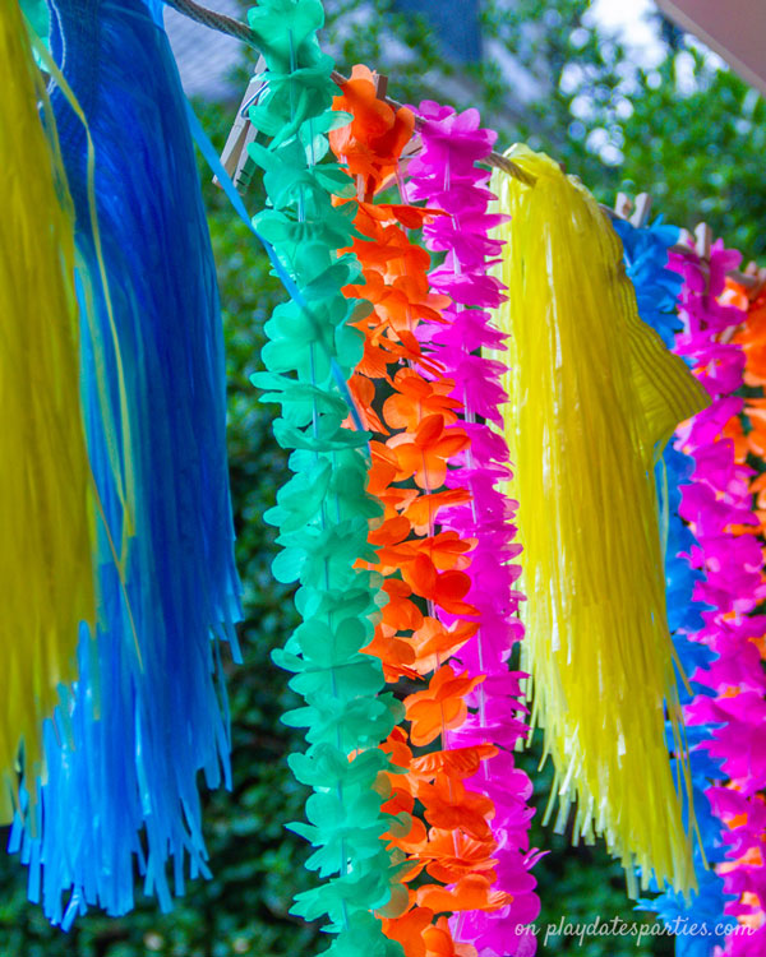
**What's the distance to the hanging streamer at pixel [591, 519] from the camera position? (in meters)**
Somewhere near 0.871 m.

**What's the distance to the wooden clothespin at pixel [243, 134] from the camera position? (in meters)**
Somewhere near 0.796 m.

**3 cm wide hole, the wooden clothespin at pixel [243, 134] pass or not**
yes

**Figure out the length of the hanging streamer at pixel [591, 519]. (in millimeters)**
Probably 407 mm.

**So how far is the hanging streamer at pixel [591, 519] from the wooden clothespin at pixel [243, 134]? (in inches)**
Approximately 10.9 in.

